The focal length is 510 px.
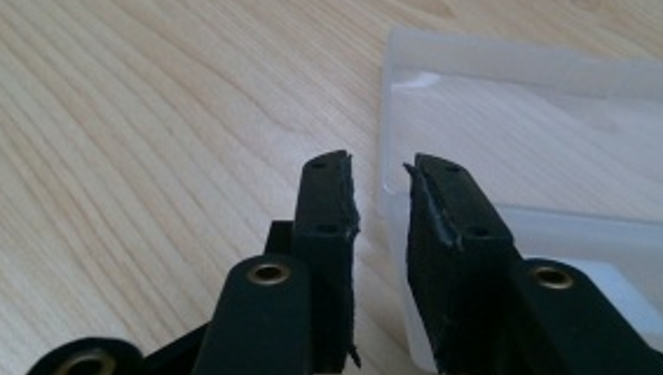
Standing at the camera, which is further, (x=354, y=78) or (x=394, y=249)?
(x=354, y=78)

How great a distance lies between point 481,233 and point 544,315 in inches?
0.70

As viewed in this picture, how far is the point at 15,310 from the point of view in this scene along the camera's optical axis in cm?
15.0

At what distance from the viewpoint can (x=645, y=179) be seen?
191mm

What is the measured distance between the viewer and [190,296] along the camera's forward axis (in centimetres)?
15.6

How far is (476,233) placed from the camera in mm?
80

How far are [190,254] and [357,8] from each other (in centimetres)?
12.8

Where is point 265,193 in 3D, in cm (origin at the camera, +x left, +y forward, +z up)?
(2.2, 17.5, -0.2)

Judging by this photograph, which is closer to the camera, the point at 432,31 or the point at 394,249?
the point at 394,249

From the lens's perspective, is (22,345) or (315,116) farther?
(315,116)

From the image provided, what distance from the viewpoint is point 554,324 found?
0.064 m

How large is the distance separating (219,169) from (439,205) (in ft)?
0.347

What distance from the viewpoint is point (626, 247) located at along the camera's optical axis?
17.6 cm

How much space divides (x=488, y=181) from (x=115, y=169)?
13.1cm

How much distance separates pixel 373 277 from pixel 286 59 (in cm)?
9.5

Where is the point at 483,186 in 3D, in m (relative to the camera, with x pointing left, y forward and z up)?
(-0.055, 0.183, 0.000)

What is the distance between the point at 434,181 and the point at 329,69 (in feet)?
0.391

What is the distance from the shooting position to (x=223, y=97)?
193mm

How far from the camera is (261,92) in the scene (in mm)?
195

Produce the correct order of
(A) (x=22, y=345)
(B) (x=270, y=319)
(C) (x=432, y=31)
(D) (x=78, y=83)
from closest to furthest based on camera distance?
(B) (x=270, y=319) → (A) (x=22, y=345) → (D) (x=78, y=83) → (C) (x=432, y=31)

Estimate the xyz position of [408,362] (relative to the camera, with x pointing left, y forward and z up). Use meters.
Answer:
(-0.023, 0.152, -0.052)

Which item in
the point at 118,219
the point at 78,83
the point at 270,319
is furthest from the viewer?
the point at 78,83

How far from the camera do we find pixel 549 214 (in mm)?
180
